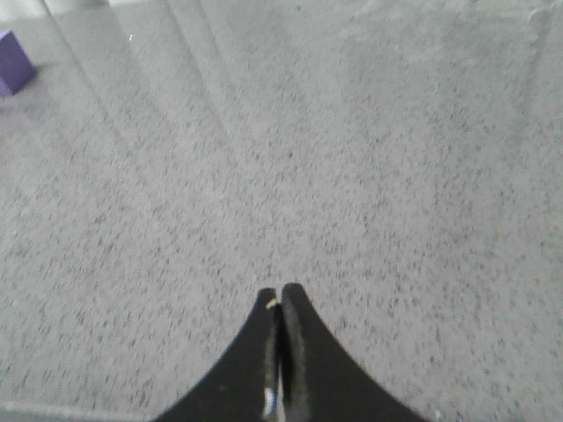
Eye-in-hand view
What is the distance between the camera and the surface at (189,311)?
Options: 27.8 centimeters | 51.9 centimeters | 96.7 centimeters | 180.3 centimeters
27.8 centimeters
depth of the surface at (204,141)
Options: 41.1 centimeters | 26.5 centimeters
41.1 centimeters
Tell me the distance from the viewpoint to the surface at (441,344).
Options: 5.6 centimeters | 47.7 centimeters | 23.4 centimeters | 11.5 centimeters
23.4 centimeters
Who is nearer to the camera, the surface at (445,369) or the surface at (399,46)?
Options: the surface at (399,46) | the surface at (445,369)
the surface at (445,369)
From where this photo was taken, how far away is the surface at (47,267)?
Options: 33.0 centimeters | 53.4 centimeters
33.0 centimeters
